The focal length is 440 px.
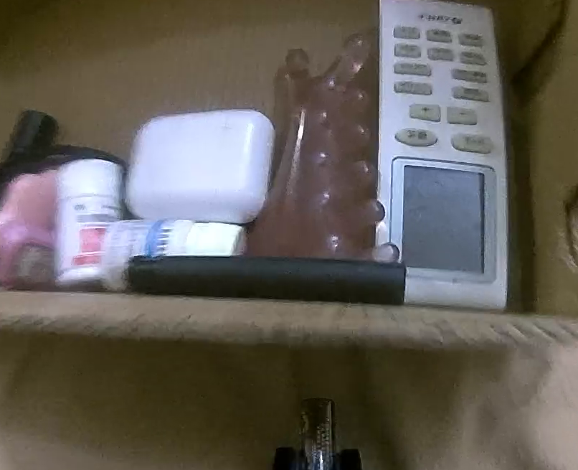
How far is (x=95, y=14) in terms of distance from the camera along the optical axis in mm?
205

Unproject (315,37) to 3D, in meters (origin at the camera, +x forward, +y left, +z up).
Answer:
(0.174, -0.010, 0.085)

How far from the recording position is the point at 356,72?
163mm

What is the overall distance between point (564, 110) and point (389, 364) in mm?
103

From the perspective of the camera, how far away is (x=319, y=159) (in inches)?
5.90

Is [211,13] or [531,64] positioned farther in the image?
[211,13]

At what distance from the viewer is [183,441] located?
5.01 inches

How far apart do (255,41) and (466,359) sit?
0.495 feet

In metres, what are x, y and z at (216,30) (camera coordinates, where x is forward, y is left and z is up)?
(0.185, 0.033, 0.095)

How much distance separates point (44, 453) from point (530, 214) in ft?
0.642

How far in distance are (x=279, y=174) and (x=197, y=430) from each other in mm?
89

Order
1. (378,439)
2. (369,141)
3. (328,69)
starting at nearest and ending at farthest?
1. (378,439)
2. (369,141)
3. (328,69)

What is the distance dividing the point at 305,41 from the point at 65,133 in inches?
4.48

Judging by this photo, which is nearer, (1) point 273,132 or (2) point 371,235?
(2) point 371,235

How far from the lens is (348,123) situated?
152 mm

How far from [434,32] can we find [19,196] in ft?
0.529

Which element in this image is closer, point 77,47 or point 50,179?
point 50,179

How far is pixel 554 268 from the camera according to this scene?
4.78 inches

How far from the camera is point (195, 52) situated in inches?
7.23

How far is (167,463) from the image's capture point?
0.124 m

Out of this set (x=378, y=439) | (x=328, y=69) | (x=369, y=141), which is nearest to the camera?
(x=378, y=439)

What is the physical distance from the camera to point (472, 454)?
11.2 cm

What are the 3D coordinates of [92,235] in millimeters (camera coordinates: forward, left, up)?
(141, 67, 3)
